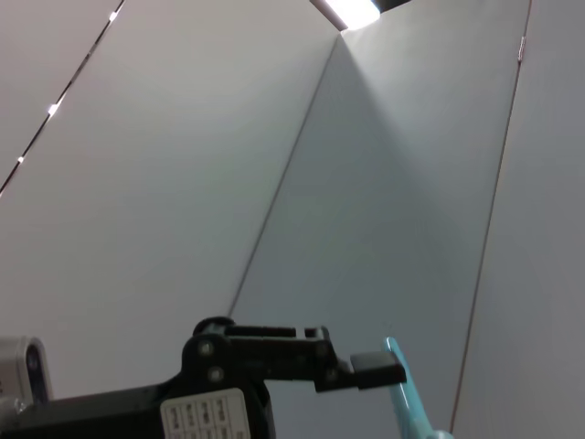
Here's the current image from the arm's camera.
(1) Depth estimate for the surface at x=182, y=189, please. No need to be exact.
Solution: 0.84 meters
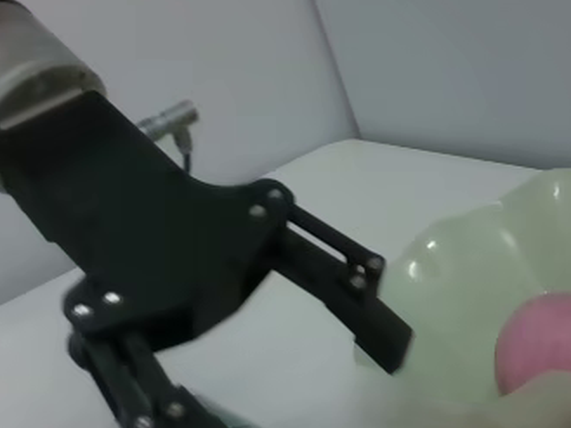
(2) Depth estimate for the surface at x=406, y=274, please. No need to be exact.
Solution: 0.52 meters
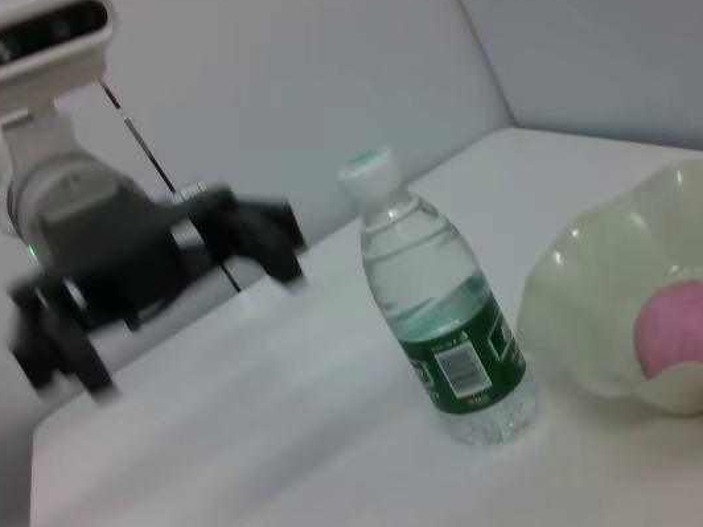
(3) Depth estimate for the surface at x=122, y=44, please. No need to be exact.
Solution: 0.79 meters
